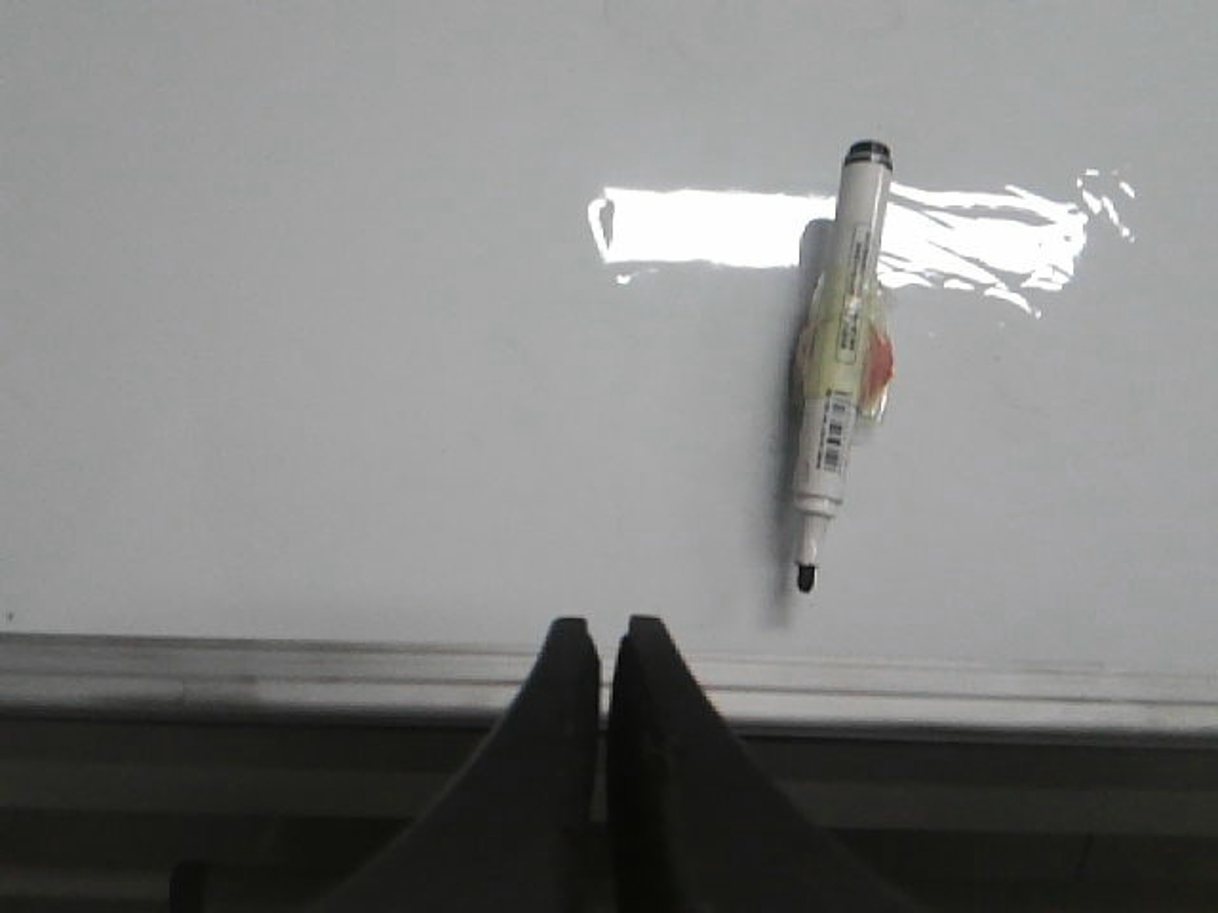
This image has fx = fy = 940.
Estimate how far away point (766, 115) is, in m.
0.326
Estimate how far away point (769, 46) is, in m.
0.331
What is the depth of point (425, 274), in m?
0.299
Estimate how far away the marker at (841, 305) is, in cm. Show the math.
Actual size ≈ 14.0 cm
Edges: (805, 590), (862, 141)
Size in pixels = √((862 − 805)² + (590 − 141)²) = 453 px
Depth = focal length × actual size / size in pixels = 940 × 14.0 / 453 = 29.1 cm
